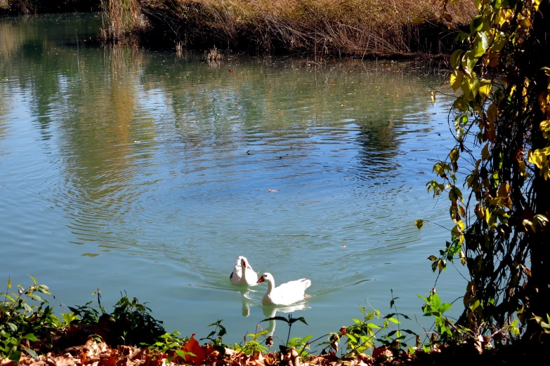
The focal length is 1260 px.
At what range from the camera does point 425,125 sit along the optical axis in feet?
94.6

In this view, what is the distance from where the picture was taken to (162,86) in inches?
1710

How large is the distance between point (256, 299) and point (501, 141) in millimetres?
6351

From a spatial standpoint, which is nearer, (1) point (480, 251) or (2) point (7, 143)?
(1) point (480, 251)

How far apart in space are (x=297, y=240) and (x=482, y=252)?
25.8 ft

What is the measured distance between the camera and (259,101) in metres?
36.4

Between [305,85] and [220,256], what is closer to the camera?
[220,256]

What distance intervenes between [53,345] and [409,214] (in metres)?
8.94

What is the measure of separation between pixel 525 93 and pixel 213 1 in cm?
5905

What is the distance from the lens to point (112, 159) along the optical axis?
77.9ft

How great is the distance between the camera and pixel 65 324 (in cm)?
1002

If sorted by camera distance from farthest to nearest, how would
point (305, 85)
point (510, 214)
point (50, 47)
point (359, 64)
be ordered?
1. point (50, 47)
2. point (359, 64)
3. point (305, 85)
4. point (510, 214)

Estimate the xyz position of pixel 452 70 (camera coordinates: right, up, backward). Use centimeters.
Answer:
(87, 55, -617)

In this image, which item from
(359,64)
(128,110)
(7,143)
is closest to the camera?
(7,143)

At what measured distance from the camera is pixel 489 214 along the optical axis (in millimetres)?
7172

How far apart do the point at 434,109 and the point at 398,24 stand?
20.7 meters

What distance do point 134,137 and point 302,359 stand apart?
64.1 ft

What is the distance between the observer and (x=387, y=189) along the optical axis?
1934 centimetres

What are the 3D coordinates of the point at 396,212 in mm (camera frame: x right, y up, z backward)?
(1678, -403, -17391)

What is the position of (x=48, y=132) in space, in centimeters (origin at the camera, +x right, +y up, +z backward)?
(-524, 116, -2906)

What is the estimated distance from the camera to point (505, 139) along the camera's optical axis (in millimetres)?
7672

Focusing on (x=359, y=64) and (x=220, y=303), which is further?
(x=359, y=64)

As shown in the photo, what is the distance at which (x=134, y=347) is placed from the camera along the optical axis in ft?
29.3
